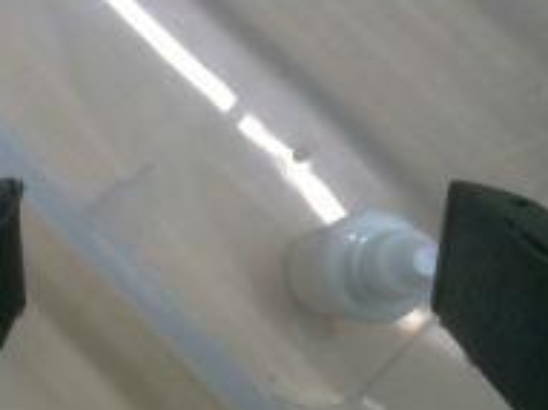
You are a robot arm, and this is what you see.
**Can you tell if the point at (291, 225) is more than 20 in away from the camera? Answer yes or no.**
No

**Could you check if the point at (351, 196) is closer to the camera than 16 in? Answer yes or no.**
Yes

**What's the depth to the point at (334, 242)? Answer in a sentence.**
The point at (334, 242) sits about 8.1 in away.

